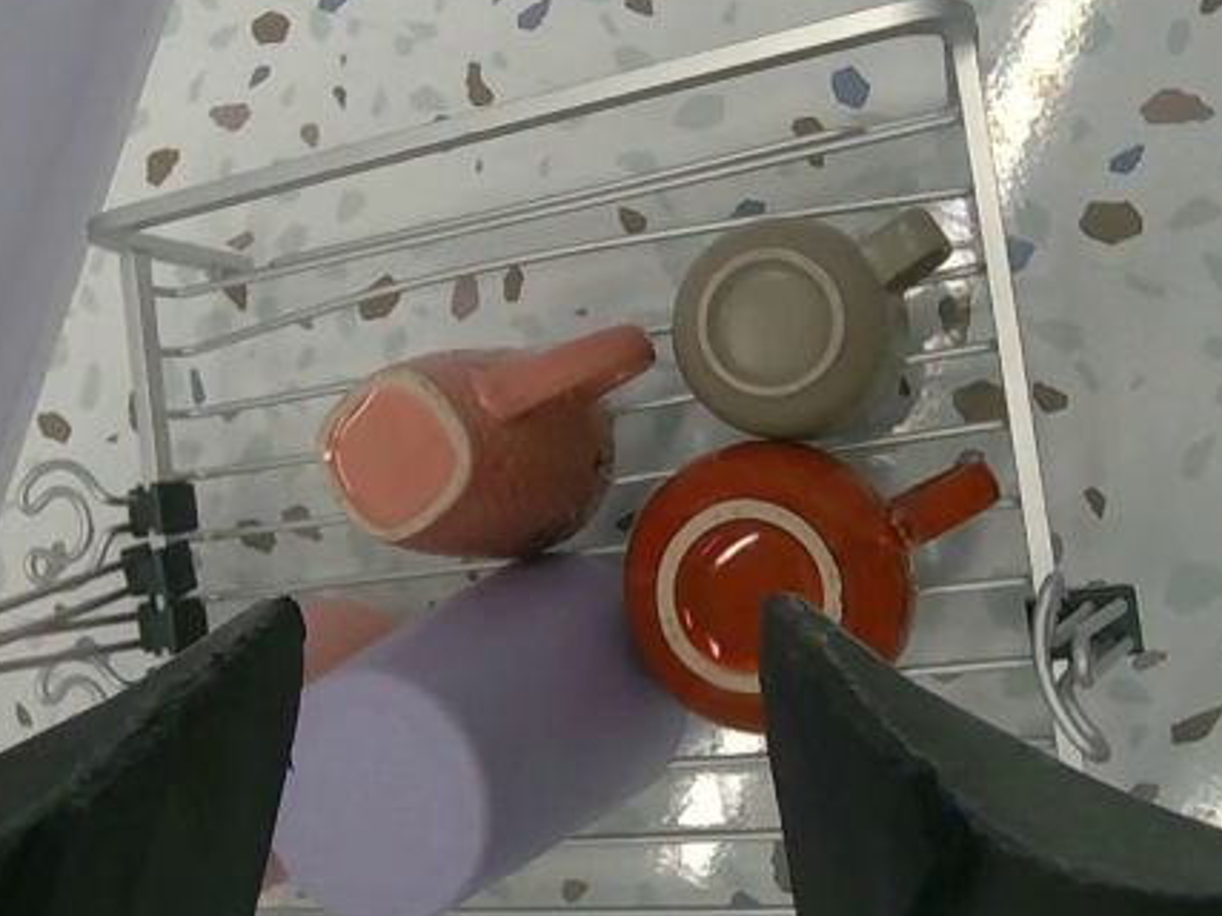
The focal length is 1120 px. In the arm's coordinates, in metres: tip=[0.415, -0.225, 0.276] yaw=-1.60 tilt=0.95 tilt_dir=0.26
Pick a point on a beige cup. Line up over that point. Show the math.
Beige cup: pixel (788, 324)
Where the gripper would land: (774, 552)
Gap right in the image ≈ 0.003 m
Gap up in the image ≈ 0.060 m
Image right, in the arm's axes = (cos(yaw), sin(yaw)) = (cos(-1.60), sin(-1.60)) = (-0.029, -1.000)
Image up, in the arm's axes = (-sin(yaw), cos(yaw)) = (1.000, -0.029)
Move = gap right · image right + gap up · image up = 0.003 · (-0.029, -1.000) + 0.060 · (1.000, -0.029) = (0.060, -0.005) m
Target = tip + move = (0.415, -0.225) + (0.060, -0.005) = (0.475, -0.230) m
Distance to move = √(0.060² + (-0.005)²) = 0.060 m
Already lined up (within 0.02 m)? 0.060 ≥ 0.02, so no
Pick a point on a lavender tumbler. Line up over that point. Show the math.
Lavender tumbler: pixel (502, 719)
Where the gripper would land: (774, 552)
Gap right in the image ≈ -0.052 m
Gap up in the image ≈ -0.038 m
Image right, in the arm's axes = (cos(yaw), sin(yaw)) = (cos(-1.60), sin(-1.60)) = (-0.029, -1.000)
Image up, in the arm's axes = (-sin(yaw), cos(yaw)) = (1.000, -0.029)
Move = gap right · image right + gap up · image up = -0.052 · (-0.029, -1.000) + (-0.038) · (1.000, -0.029) = (-0.036, 0.053) m
Target = tip + move = (0.415, -0.225) + (-0.036, 0.053) = (0.379, -0.172) m
Distance to move = √((-0.036)² + 0.053²) = 0.064 m
Already lined up (within 0.02 m)? 0.064 ≥ 0.02, so no
